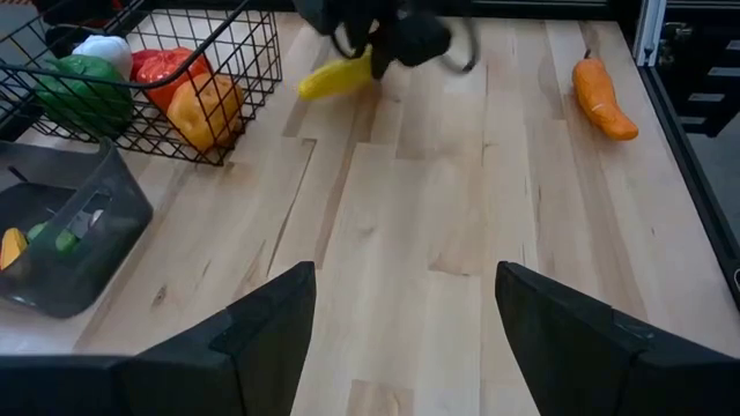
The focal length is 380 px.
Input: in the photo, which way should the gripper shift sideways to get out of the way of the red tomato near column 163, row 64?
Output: right
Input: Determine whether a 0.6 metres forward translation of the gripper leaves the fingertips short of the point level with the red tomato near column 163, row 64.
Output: No.
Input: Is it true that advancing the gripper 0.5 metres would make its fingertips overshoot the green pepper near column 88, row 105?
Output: Yes.
